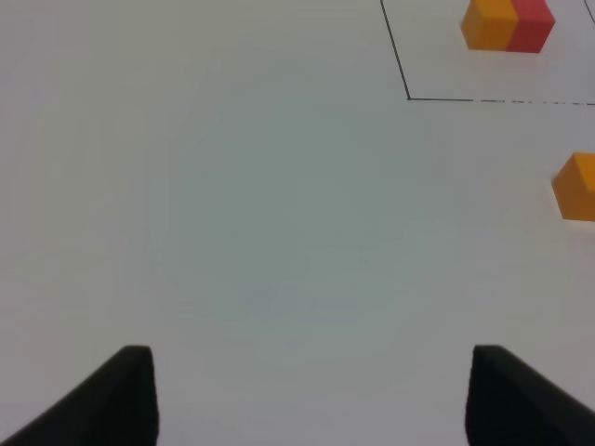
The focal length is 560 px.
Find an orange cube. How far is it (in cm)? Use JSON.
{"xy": [575, 186], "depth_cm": 45.6}
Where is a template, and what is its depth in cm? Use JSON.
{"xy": [446, 74], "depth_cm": 55.8}
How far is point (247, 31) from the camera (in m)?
0.562
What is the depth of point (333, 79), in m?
0.534
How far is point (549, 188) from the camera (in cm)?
47.9
